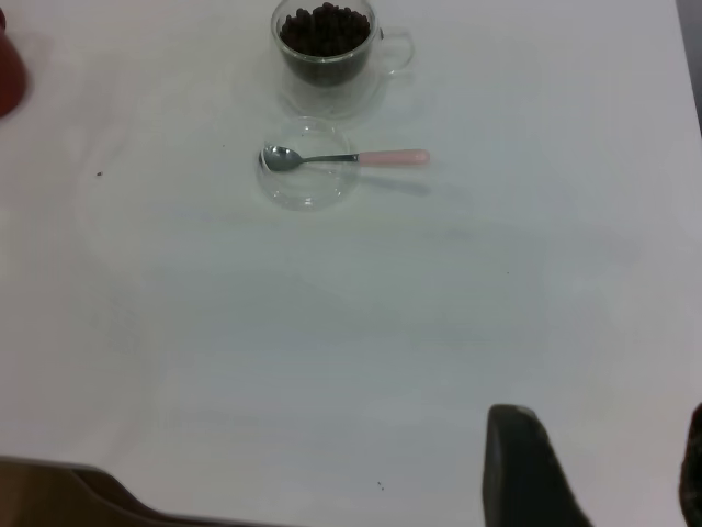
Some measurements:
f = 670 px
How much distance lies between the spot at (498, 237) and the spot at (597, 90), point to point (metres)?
0.183 metres
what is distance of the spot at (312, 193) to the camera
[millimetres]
562 millimetres
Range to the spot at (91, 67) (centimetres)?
63.7 centimetres
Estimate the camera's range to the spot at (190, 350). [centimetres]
49.7 centimetres
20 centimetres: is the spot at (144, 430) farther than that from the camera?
yes
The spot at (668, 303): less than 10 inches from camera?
no
